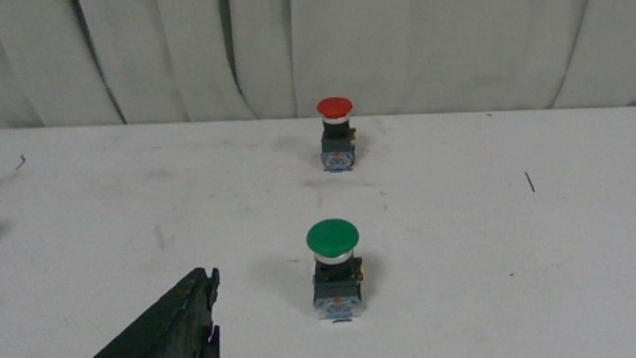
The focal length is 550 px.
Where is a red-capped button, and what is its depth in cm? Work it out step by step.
Pixel: (333, 107)
Endpoints: (317, 108), (351, 108)
Size in the image = 351 − 317 = 34 px
True size ≈ 3.6 cm
Distance from the camera = focal length × true size ÷ size in the image = 550 × 3.6 ÷ 34 = 58.2 cm
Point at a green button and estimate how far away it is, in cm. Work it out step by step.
Pixel: (333, 237)
Endpoints: (307, 238), (358, 238)
Size in the image = 358 − 307 = 51 px
True size ≈ 3.6 cm
Distance from the camera = focal length × true size ÷ size in the image = 550 × 3.6 ÷ 51 = 38.8 cm
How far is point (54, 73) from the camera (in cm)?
66.5
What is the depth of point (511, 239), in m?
0.505
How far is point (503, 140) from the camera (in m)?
0.654
